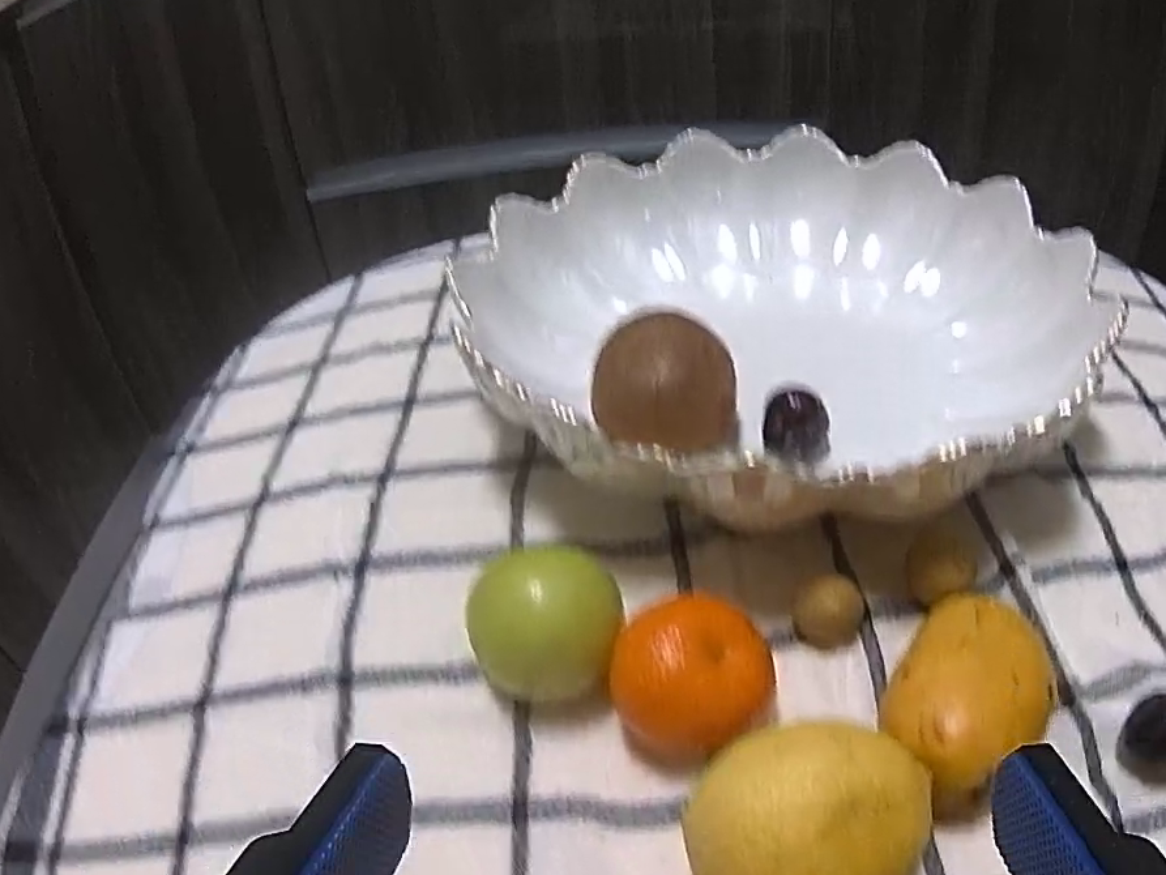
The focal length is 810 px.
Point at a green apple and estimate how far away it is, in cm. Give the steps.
Location: (547, 610)
Opposite edges: (543, 546), (543, 701)
Size in pixels = 701 − 546 = 155 px
True size ≈ 4.6 cm
Depth = focal length × true size ÷ size in pixels = 810 × 4.6 ÷ 155 = 24.0 cm
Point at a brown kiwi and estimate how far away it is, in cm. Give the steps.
Location: (662, 367)
Opposite edges: (592, 381), (735, 381)
Size in pixels = 735 − 592 = 143 px
True size ≈ 5.3 cm
Depth = focal length × true size ÷ size in pixels = 810 × 5.3 ÷ 143 = 30.0 cm
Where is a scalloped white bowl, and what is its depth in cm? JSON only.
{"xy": [953, 332], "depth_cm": 37.6}
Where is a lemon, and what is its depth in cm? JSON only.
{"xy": [808, 828], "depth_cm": 16.6}
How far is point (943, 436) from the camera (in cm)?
32.7
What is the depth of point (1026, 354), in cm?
33.6
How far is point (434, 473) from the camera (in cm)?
33.1
